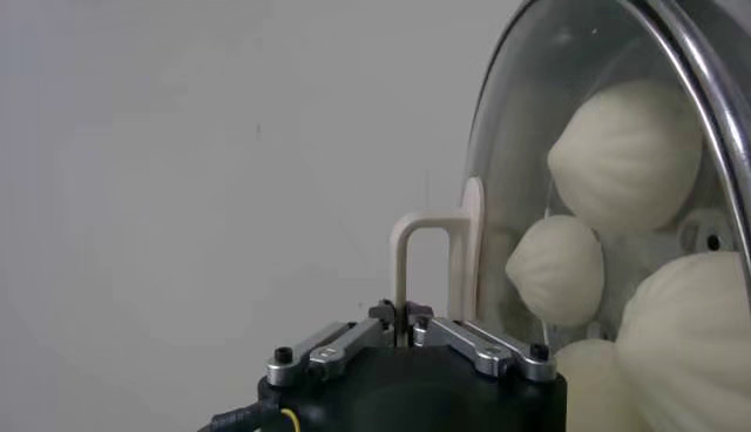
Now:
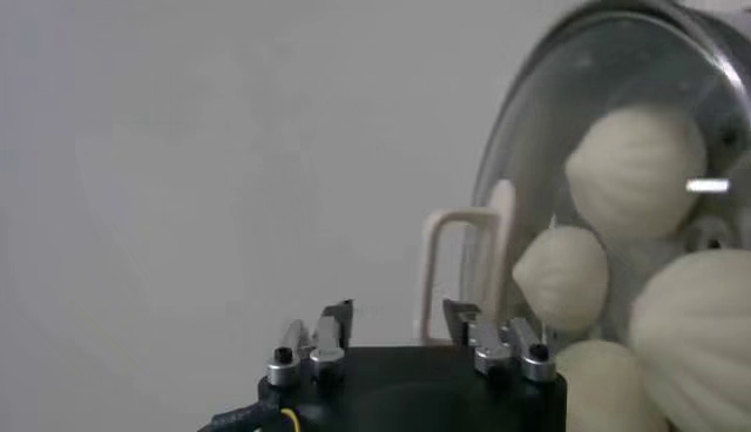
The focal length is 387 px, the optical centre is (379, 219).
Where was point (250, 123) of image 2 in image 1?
[240, 122]
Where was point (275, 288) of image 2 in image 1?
[277, 286]
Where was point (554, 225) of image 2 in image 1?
[549, 216]
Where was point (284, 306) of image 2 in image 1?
[287, 304]
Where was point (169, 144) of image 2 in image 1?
[162, 149]
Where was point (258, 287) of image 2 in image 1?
[261, 286]
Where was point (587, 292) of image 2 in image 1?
[582, 288]
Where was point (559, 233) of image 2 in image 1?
[553, 224]
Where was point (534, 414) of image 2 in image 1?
on the gripper
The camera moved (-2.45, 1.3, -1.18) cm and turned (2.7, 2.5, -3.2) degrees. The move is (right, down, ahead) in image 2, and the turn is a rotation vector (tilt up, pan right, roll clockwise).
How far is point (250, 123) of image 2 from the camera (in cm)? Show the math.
Match in image 1: (240, 122)
Lens distortion: small
With the camera's turn undone = (240, 122) rotated by (-2.7, -2.5, 3.2) degrees = (228, 132)
Parallax in x = 228 - 250 = -22 px
Pixels from centre = 228 - 379 = -151 px
Depth = (focal length * move right - pixels from centre * move ahead) / parallax = (387 * (-2.45) - (-151) * (-1.18)) / (-22) = (-948.15 - 178.18) / (-22) = -1126.33 / (-22) = 51.2 cm
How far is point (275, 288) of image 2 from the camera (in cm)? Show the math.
Match in image 1: (277, 286)
Lens distortion: small
With the camera's turn undone = (277, 286) rotated by (-2.7, -2.5, 3.2) degrees = (254, 300)
Parallax in x = 254 - 275 = -21 px
Pixels from centre = 254 - 379 = -125 px
Depth = (focal length * move right - pixels from centre * move ahead) / parallax = (387 * (-2.45) - (-125) * (-1.18)) / (-21) = (-948.15 - 147.5) / (-21) = -1095.65 / (-21) = 52.2 cm
